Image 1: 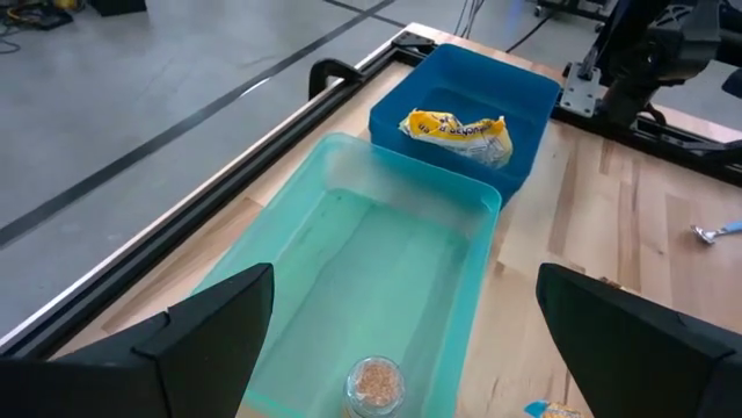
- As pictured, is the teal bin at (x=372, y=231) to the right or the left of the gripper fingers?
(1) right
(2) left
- (2) left
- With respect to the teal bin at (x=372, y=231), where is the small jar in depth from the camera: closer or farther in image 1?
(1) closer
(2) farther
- (1) closer
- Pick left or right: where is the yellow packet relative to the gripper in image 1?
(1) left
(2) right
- (2) right
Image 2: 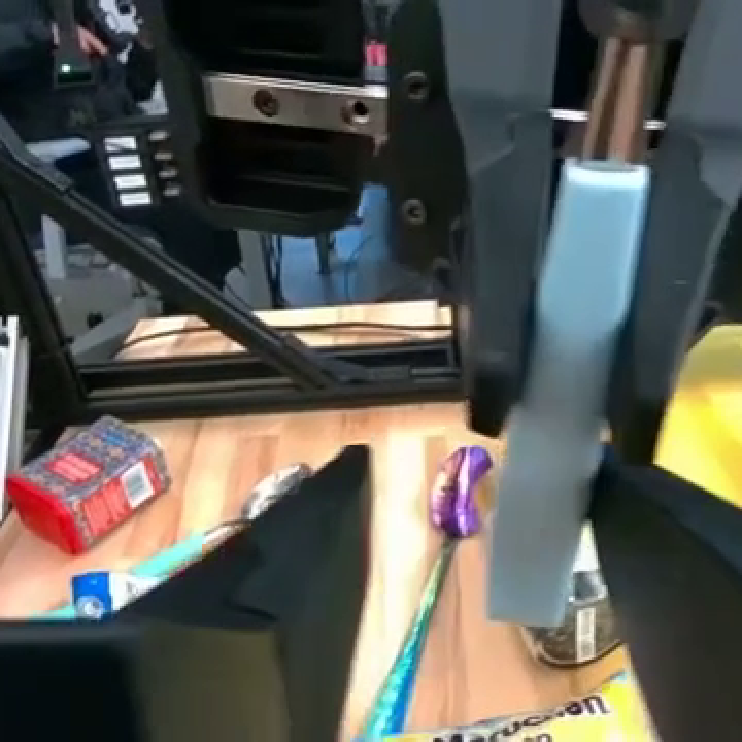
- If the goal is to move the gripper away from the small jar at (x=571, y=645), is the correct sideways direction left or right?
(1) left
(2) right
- (1) left
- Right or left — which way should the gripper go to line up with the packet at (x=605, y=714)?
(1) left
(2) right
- (2) right
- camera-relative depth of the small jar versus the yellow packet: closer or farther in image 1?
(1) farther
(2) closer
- (2) closer
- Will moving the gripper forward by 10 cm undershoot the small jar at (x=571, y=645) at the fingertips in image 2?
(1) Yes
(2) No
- (1) Yes
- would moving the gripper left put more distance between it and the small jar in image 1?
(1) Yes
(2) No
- (2) No
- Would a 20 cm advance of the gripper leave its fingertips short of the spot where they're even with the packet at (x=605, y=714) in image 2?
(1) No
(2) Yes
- (1) No
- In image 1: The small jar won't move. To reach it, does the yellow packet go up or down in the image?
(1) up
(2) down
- (2) down
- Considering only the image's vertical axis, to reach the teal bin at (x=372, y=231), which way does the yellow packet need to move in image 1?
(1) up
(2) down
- (2) down
